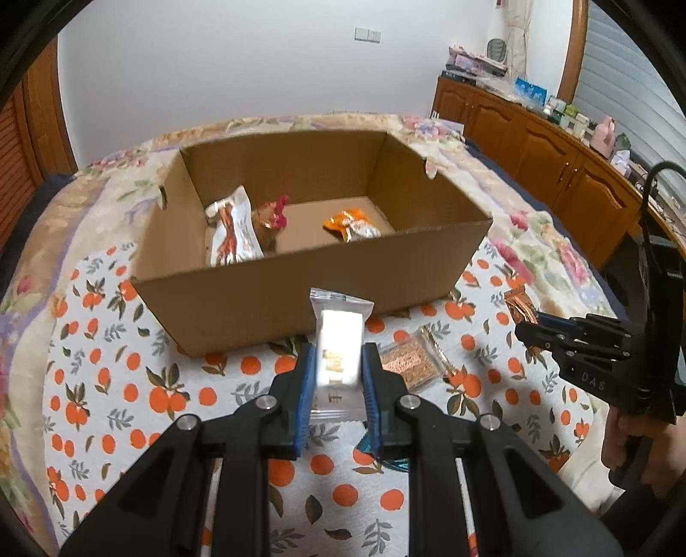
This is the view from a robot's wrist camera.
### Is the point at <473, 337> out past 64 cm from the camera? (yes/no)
no

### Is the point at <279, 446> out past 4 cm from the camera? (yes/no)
yes

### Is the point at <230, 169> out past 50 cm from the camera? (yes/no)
no

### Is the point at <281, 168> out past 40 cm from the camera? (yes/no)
no

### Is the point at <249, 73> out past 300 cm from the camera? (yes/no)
no

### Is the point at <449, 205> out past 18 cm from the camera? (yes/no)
yes

